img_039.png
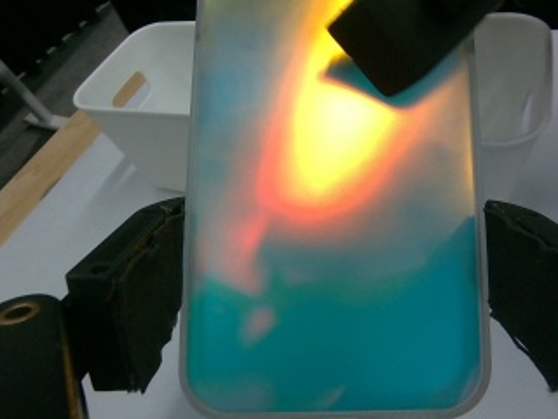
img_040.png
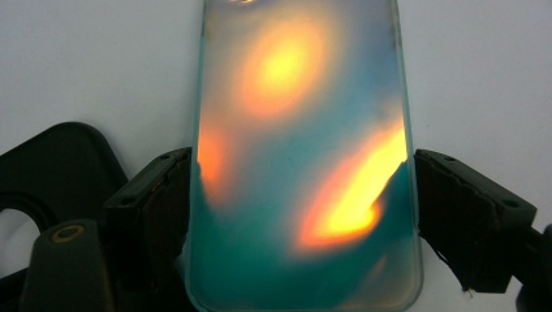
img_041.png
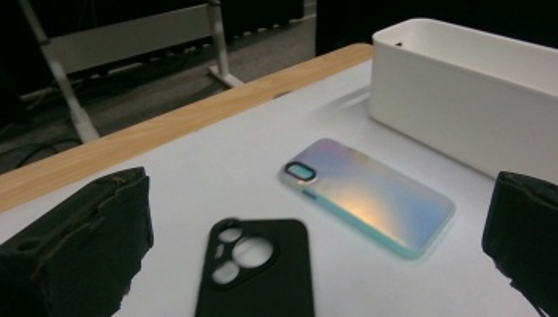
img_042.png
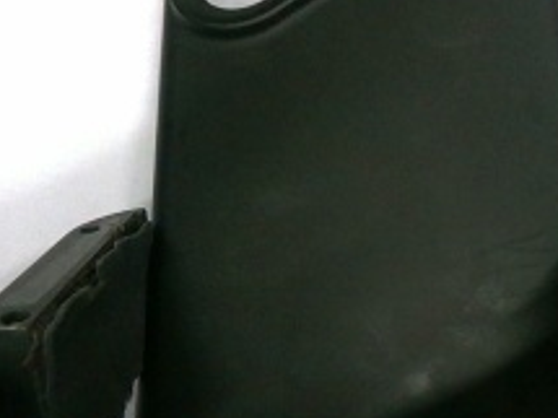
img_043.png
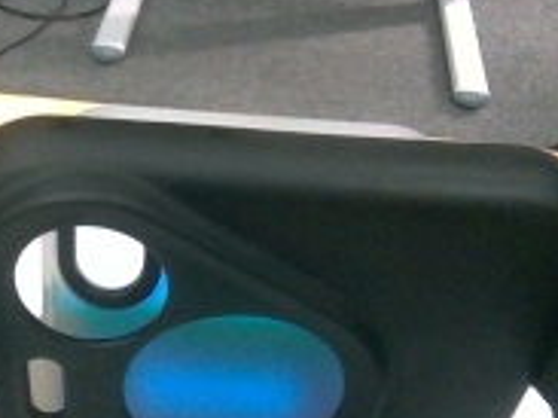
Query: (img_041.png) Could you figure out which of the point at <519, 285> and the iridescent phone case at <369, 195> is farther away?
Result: The iridescent phone case at <369, 195>.
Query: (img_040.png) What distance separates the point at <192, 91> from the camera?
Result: About 0.109 meters.
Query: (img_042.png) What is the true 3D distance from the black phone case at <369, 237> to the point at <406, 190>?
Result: About 0.009 meters.
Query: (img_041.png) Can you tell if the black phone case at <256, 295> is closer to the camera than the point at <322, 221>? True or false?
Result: True.
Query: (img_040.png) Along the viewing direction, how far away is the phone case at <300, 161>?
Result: About 0.091 meters.
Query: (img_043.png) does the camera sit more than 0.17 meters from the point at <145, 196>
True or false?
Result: False.
